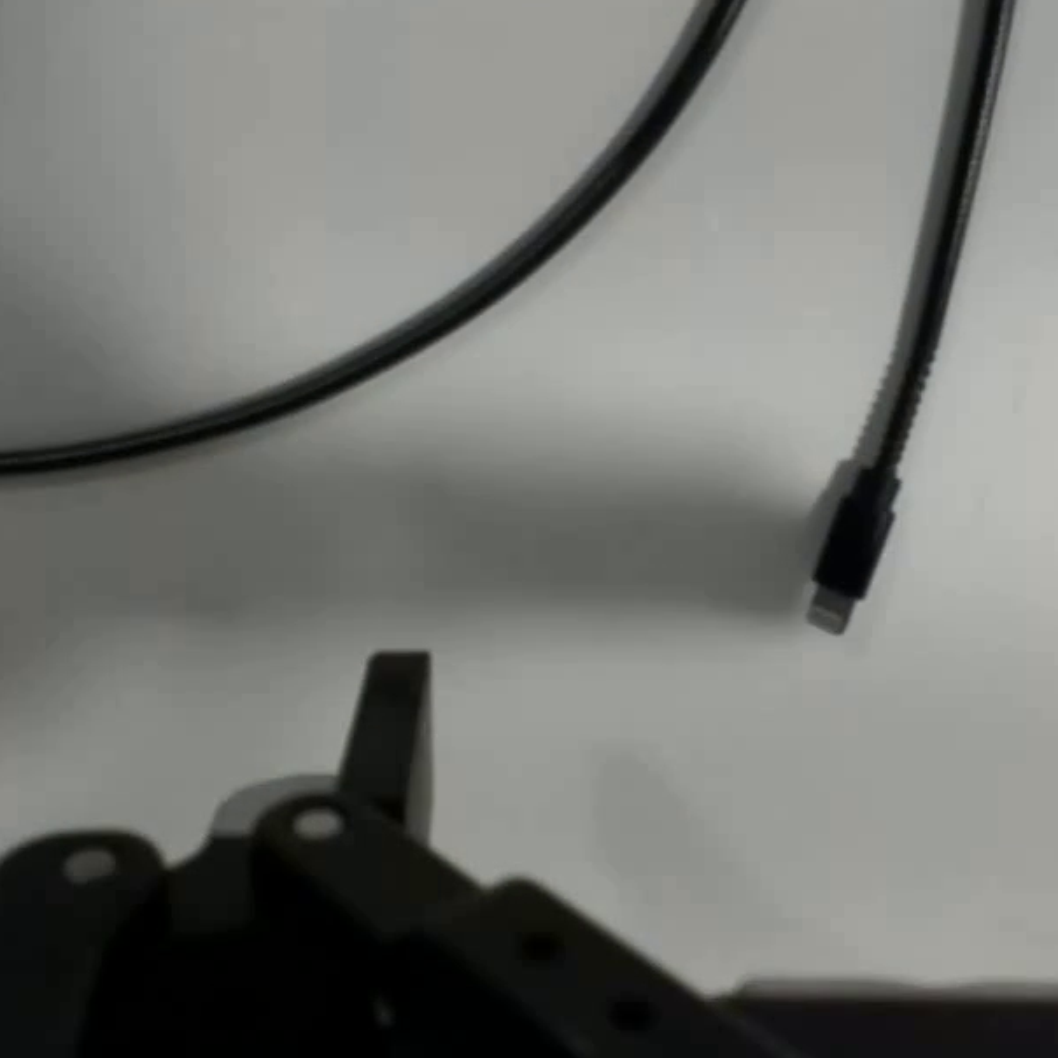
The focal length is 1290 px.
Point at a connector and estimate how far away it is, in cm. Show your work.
Location: (866, 507)
Endpoints: (823, 630), (883, 467)
Size in the image = sqrt((883 - 823)^2 + (630 - 467)^2) = 174 px
Actual size ≈ 2.7 cm
Depth = focal length * actual size / size in the image = 1290 * 2.7 / 174 = 20.0 cm
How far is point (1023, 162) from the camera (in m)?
0.18
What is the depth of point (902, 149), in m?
0.18
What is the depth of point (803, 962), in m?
0.24
